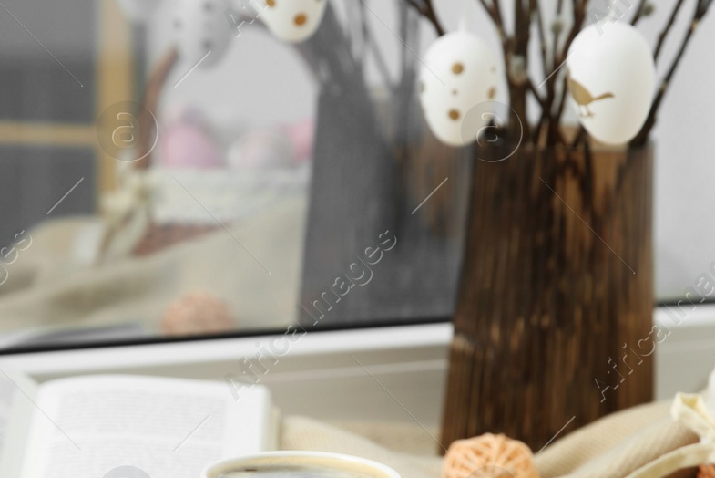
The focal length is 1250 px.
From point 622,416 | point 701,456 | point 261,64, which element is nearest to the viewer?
point 701,456

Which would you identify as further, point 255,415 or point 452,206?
point 452,206

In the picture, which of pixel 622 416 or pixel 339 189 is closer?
pixel 622 416

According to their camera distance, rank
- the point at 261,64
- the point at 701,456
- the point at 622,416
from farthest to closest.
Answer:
the point at 261,64, the point at 622,416, the point at 701,456

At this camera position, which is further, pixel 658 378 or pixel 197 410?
pixel 658 378

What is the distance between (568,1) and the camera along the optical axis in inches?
50.0

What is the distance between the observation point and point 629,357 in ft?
3.51

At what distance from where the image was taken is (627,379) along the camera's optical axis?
107 centimetres

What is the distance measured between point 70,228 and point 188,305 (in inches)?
5.2

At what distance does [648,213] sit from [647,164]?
0.04 m

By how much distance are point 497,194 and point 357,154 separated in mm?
216

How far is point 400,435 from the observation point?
1146mm

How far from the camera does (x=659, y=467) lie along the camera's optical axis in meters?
0.89

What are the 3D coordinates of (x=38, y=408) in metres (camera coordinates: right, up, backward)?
(-0.25, -0.13, -0.97)

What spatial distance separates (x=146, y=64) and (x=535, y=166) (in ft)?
1.25

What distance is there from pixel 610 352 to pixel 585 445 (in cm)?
8

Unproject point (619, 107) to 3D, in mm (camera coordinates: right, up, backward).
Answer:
(182, 91, -881)

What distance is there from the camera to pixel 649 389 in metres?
1.11

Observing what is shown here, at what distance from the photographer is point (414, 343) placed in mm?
1218

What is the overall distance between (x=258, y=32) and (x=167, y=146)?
14 centimetres

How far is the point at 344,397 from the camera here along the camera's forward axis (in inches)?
46.9

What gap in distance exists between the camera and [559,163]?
3.43ft

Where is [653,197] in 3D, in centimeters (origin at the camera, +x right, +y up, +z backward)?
(26, 4, -111)
